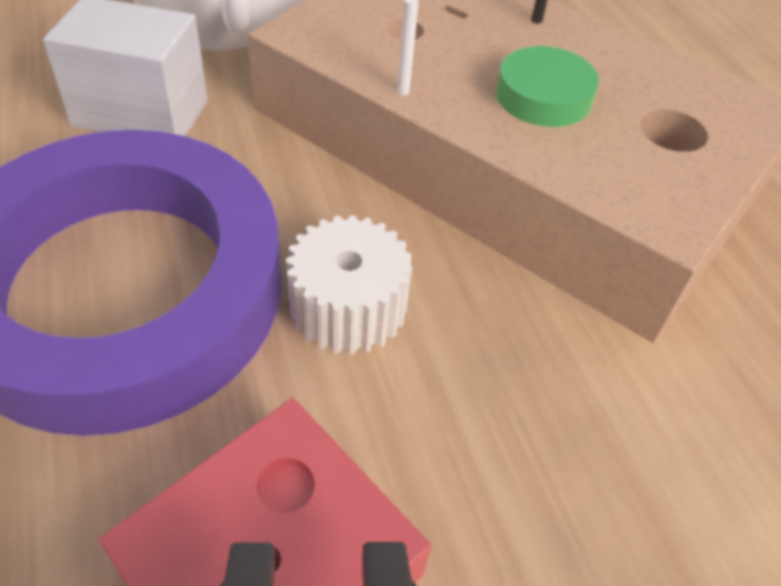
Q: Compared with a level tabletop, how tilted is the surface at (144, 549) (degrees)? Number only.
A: 0
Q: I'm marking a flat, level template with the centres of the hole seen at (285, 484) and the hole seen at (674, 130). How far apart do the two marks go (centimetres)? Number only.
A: 18
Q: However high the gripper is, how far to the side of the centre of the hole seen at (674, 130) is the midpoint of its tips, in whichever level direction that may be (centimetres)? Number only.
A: 20
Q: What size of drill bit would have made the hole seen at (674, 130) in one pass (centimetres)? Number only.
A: 2
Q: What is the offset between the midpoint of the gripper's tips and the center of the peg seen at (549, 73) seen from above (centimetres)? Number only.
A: 19
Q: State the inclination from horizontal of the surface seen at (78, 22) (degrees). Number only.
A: 0
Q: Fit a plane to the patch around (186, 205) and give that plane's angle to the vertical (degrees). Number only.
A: 0
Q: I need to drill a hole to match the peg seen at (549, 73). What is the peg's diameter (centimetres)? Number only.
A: 3
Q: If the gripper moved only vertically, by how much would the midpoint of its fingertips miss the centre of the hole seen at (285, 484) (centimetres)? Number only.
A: 3
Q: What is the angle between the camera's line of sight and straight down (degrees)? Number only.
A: 38
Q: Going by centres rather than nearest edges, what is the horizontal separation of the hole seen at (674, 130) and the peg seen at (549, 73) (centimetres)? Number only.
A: 5
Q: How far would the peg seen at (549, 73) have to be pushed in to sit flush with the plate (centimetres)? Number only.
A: 1
